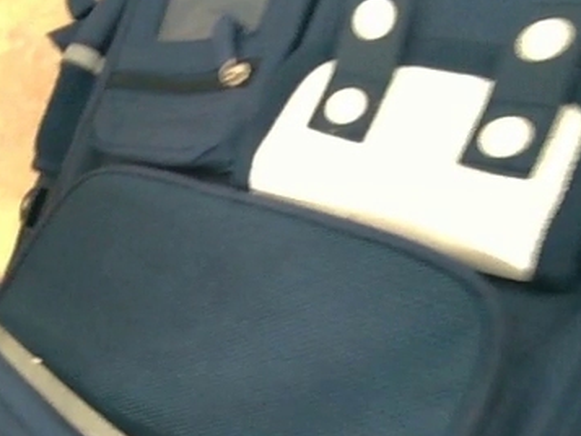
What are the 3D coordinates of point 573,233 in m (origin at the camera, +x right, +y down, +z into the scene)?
(0.079, 0.005, 0.189)

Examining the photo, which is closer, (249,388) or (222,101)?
(249,388)

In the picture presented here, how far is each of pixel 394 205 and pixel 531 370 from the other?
68 mm

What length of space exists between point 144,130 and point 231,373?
14.7 centimetres

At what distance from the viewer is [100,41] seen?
398 mm

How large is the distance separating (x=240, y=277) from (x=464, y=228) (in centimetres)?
7.7

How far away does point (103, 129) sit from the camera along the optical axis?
13.06 inches

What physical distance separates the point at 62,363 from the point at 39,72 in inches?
12.51

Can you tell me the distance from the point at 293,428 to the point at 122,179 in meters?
0.145

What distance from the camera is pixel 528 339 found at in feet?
0.602

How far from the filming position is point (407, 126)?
230mm

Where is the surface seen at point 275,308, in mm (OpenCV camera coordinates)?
(-5, 31, 215)

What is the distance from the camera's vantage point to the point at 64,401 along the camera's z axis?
9.17 inches

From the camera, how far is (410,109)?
232mm

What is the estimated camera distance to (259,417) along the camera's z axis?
19.8 centimetres

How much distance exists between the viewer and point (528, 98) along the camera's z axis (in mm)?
210

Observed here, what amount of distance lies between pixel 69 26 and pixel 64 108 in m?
0.092

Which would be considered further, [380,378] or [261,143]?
[261,143]

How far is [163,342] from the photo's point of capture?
0.757ft

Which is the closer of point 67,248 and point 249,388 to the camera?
point 249,388

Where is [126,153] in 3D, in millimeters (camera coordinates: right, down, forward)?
(-81, -31, 311)
